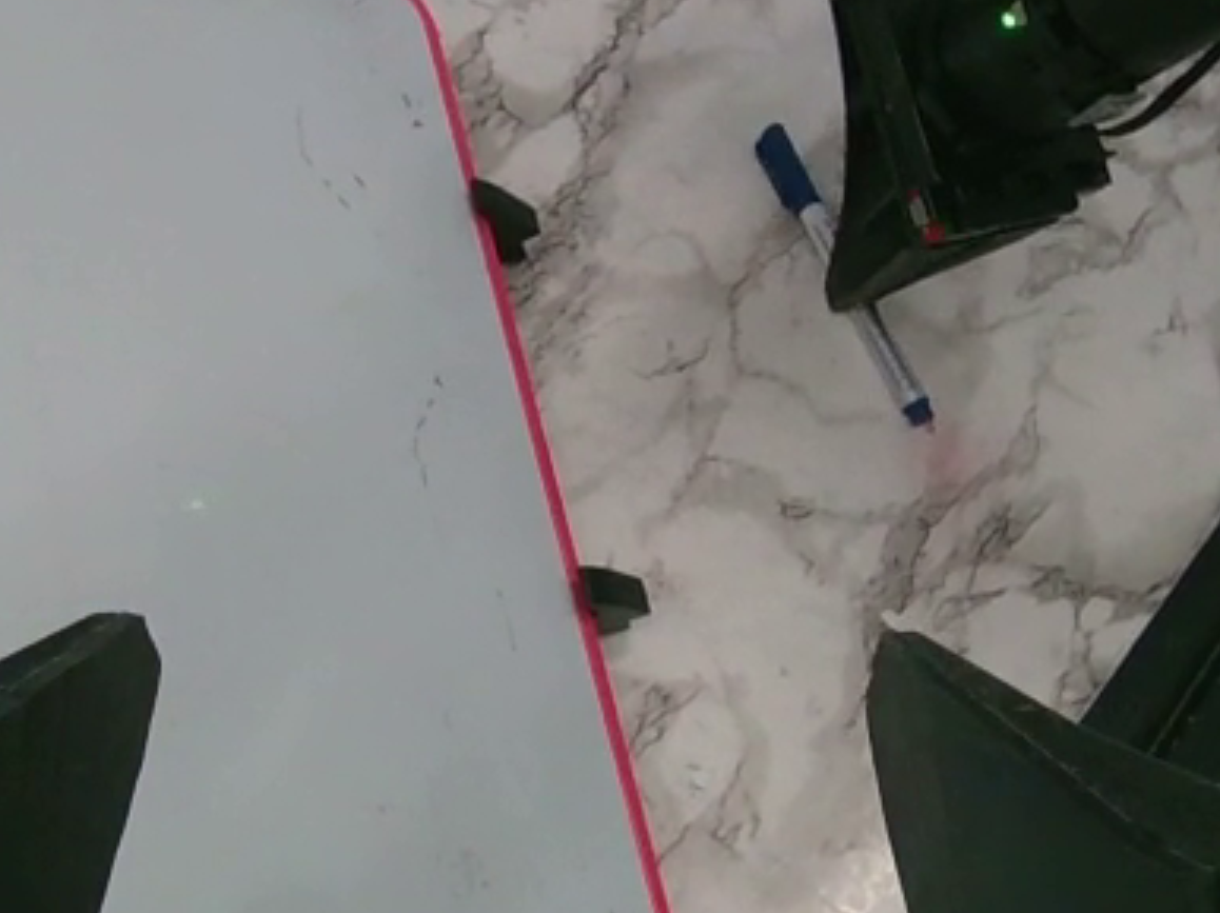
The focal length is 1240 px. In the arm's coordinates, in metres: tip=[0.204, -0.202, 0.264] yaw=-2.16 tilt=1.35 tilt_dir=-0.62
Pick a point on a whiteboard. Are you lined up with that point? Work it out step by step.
Whiteboard: at (17, 279)
Going straight down, the gripper lands at: (418, 907)
Gap right in the picture ≈ -0.110 m
Gap up in the picture ≈ 0.141 m
Picture right, in the arm's axes = (cos(yaw), sin(yaw)) = (cos(-2.16), sin(-2.16)) = (-0.556, -0.831)
Picture up, in the arm's axes = (-sin(yaw), cos(yaw)) = (0.831, -0.556)
Move = gap right · picture right + gap up · picture up = -0.110 · (-0.556, -0.831) + 0.141 · (0.831, -0.556) = (0.178, 0.013) m
Target = tip + move = (0.204, -0.202) + (0.178, 0.013) = (0.382, -0.189) m
Distance to move = √(0.178² + 0.013²) = 0.178 m
Lined up (within 0.02 m)? 0.178 ≥ 0.02, so no
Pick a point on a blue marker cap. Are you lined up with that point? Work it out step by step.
Blue marker cap: at (782, 162)
Going straight down, the gripper lands at: (418, 907)
Gap right in the picture ≈ 0.138 m
Gap up in the picture ≈ 0.305 m
Picture right, in the arm's axes = (cos(yaw), sin(yaw)) = (cos(-2.16), sin(-2.16)) = (-0.556, -0.831)
Picture up, in the arm's axes = (-sin(yaw), cos(yaw)) = (0.831, -0.556)
Move = gap right · picture right + gap up · picture up = 0.138 · (-0.556, -0.831) + 0.305 · (0.831, -0.556) = (0.177, -0.284) m
Target = tip + move = (0.204, -0.202) + (0.177, -0.284) = (0.381, -0.486) m
Distance to move = √(0.177² + (-0.284)²) = 0.335 m
Lined up (within 0.02 m)? 0.335 ≥ 0.02, so no
